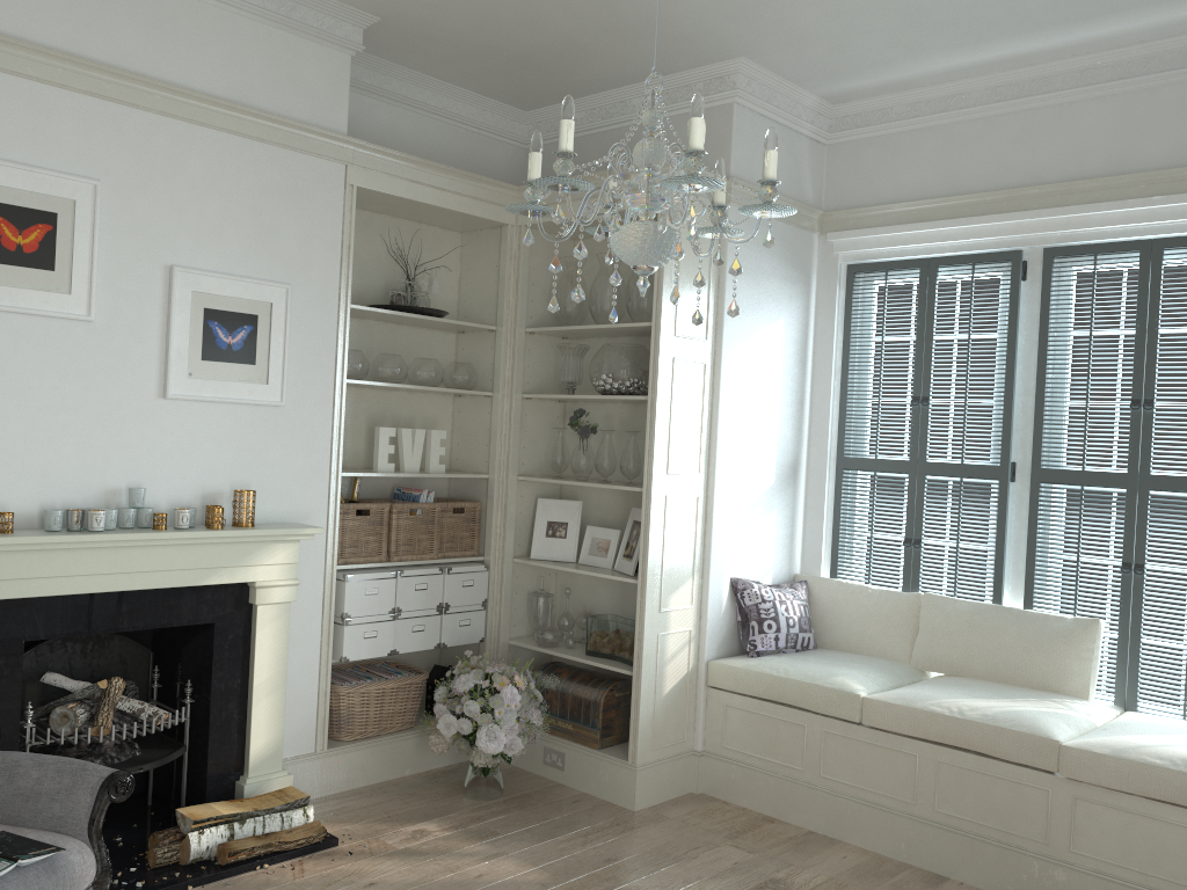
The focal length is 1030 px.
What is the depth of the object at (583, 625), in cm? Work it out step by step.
Edge pixels: (585, 608), (578, 645)
Actual span: about 18.7 cm
Apparent span = sqrt((585 - 578)^2 + (645 - 608)^2) = 38 px
Distance from the camera = focal length * actual span / apparent span = 1030 * 18.7 / 38 = 506.9 cm
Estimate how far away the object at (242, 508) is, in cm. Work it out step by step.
Edge pixels: (244, 489), (243, 527)
Actual span: about 14.7 cm
Apparent span = sqrt((244 - 243)^2 + (527 - 489)^2) = 38 px
Distance from the camera = focal length * actual span / apparent span = 1030 * 14.7 / 38 = 398.4 cm
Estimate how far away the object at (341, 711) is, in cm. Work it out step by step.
Edge pixels: (352, 665), (349, 737)
Actual span: about 33.2 cm
Apparent span = sqrt((352 - 349)^2 + (737 - 665)^2) = 72 px
Distance from the camera = focal length * actual span / apparent span = 1030 * 33.2 / 72 = 474.9 cm
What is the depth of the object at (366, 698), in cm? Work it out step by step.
Edge pixels: (367, 661), (367, 736)
Actual span: about 35.2 cm
Apparent span = 736 - 661 = 75 px
Distance from the camera = focal length * actual span / apparent span = 1030 * 35.2 / 75 = 483.4 cm
